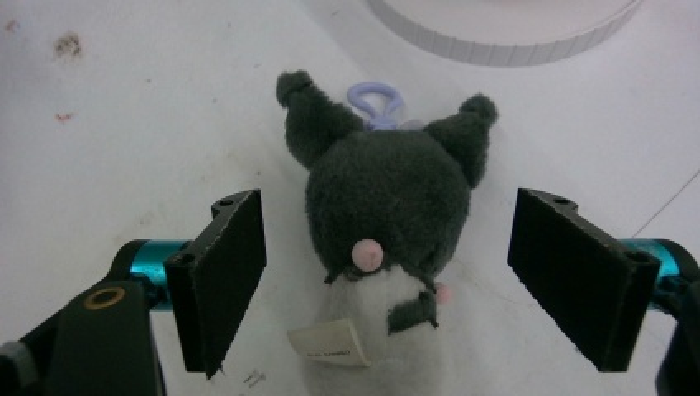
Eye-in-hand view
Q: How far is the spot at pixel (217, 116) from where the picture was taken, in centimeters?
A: 19.6
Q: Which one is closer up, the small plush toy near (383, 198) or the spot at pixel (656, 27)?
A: small plush toy near (383, 198)
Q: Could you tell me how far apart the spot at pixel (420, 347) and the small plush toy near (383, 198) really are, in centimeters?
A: 4.5
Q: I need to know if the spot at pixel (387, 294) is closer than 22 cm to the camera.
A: yes
